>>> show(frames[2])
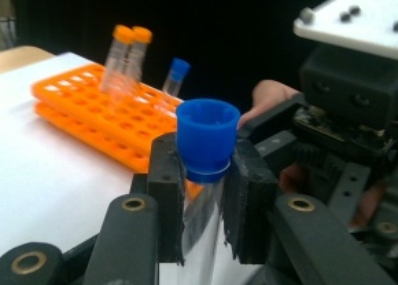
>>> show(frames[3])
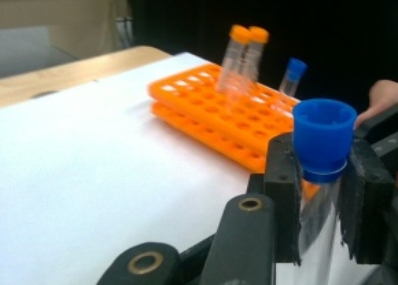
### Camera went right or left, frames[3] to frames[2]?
Right.

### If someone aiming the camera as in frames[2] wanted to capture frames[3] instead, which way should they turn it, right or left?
Left.

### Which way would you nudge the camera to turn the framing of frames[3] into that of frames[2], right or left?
Right.

